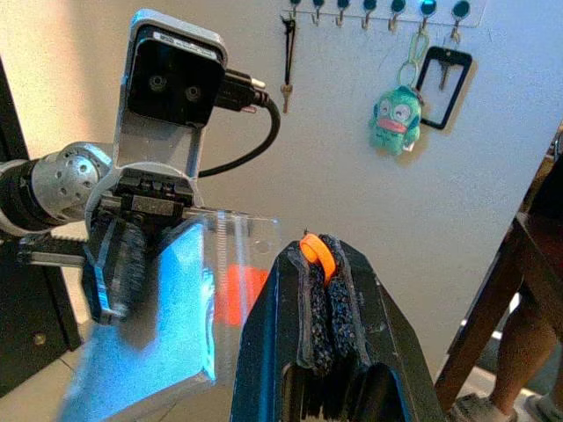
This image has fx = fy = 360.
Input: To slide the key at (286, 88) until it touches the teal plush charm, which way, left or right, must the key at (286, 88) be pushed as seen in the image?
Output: Right
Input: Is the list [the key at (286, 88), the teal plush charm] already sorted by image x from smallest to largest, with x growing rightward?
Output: Yes
